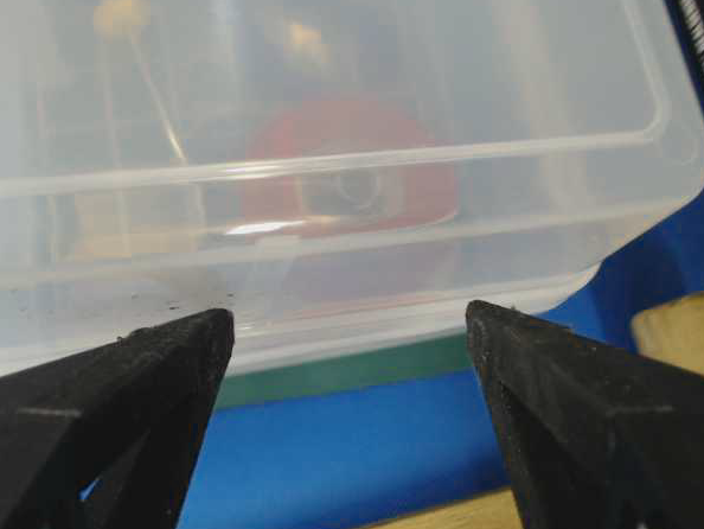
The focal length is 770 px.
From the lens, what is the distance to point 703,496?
7.7 centimetres

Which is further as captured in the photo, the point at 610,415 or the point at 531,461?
the point at 531,461

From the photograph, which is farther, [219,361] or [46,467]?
[219,361]

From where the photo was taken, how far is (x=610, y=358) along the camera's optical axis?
4.21 inches

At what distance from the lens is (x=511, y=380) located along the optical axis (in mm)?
122

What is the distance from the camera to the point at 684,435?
0.08 meters

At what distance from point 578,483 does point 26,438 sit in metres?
0.08

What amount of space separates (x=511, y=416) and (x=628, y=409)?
4.2 centimetres

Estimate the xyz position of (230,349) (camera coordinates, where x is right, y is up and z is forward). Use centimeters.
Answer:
(-2.4, -1.7, 15.0)

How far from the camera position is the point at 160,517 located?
0.12 meters

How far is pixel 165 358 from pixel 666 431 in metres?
0.07

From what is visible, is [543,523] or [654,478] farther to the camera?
[543,523]

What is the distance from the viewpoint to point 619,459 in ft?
0.27

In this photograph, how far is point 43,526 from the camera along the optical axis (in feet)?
0.26

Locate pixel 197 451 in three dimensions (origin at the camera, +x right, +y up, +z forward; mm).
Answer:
(-27, -32, 133)

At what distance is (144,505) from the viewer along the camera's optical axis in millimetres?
117

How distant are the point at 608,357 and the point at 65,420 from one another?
72 millimetres

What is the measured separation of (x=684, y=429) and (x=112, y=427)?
0.220 feet

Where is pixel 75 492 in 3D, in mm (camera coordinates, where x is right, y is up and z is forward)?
(-31, -26, 86)

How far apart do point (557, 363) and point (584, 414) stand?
0.048 ft

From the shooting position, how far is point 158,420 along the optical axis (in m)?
0.11
